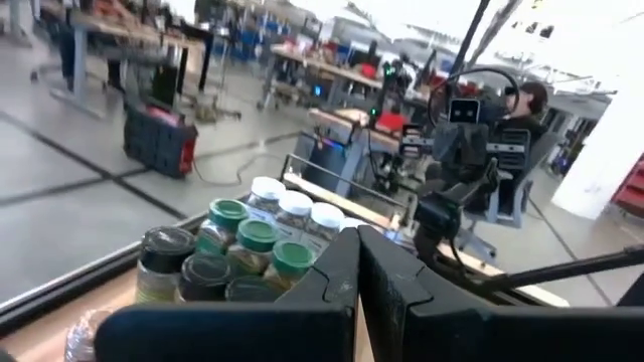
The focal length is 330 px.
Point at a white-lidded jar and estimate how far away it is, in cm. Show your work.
Pixel: (296, 204)
Opposite edges: (278, 211), (306, 222)
Size in pixels = √((306 − 278)² + (222 − 211)²) = 30 px
Real size ≈ 4.1 cm
Depth = focal length × real size / size in pixels = 330 × 4.1 / 30 = 45.1 cm
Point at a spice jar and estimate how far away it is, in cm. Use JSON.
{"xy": [168, 241], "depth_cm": 27.9}
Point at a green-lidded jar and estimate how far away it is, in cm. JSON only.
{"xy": [258, 235], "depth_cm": 32.9}
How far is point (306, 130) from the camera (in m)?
2.73
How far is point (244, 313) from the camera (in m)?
0.04
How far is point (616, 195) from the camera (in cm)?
467.9
